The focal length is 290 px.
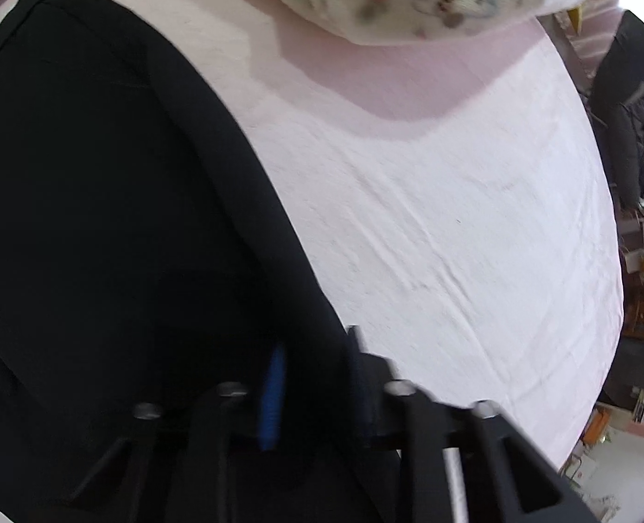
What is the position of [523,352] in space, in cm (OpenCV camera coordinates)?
(22.6, 10.0, 24.6)

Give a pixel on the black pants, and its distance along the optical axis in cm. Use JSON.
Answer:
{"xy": [85, 218], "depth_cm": 10.3}

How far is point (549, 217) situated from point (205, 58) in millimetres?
372

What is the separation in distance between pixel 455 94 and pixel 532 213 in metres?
0.149

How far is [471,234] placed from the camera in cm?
19.9

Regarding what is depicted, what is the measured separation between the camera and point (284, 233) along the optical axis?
0.142m

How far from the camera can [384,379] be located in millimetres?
84

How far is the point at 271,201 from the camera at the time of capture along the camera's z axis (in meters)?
0.138

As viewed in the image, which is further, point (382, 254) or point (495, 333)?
point (495, 333)

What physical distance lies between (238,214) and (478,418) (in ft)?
0.426

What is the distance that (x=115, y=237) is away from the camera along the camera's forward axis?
11.1 cm

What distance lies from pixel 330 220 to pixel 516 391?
0.300 m

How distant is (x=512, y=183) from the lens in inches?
8.74

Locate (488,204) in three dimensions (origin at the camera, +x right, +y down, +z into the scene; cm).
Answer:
(14.1, -4.9, 20.7)

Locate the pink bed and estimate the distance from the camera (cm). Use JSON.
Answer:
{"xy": [434, 221], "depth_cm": 18.3}

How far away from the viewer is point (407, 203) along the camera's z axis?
17.4 cm

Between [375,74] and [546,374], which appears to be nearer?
[375,74]

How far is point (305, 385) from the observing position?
0.149 m

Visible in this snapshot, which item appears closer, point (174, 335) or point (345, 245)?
point (174, 335)
